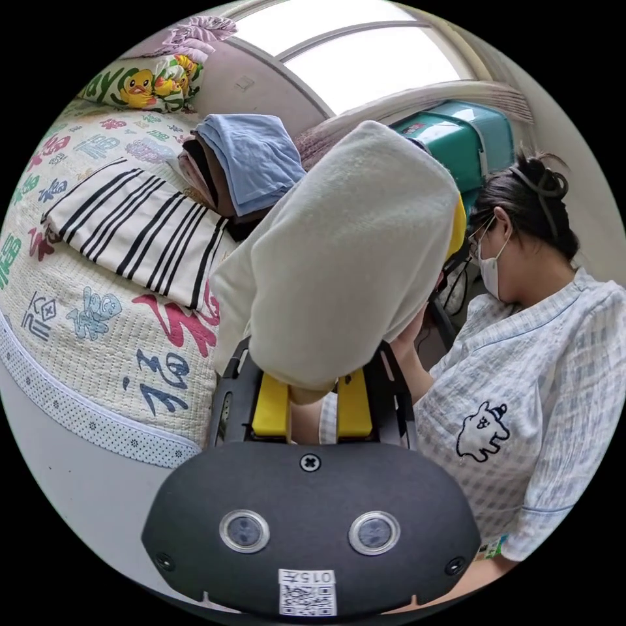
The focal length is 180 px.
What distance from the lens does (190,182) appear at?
146 millimetres
